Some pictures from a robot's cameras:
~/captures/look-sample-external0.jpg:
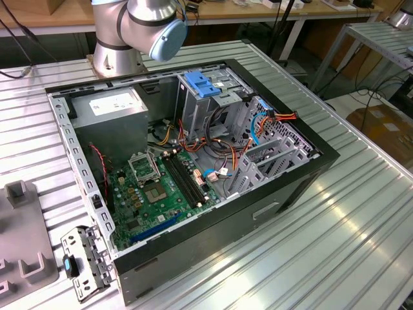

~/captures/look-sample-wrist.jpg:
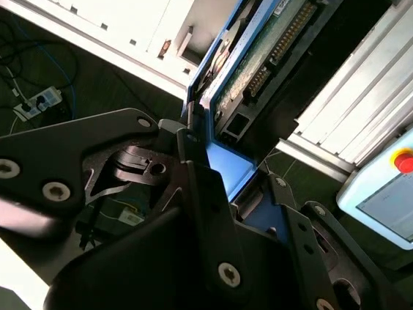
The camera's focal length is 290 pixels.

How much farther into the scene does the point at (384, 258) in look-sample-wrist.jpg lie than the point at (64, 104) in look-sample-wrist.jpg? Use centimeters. approximately 63.3 centimetres
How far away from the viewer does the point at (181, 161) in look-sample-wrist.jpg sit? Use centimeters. approximately 10.1 centimetres
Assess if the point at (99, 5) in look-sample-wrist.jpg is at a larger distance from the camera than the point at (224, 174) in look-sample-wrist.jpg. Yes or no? yes
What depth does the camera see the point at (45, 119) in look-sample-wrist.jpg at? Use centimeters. approximately 131.9 centimetres
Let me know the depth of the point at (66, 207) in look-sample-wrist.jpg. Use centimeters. approximately 6.5 centimetres
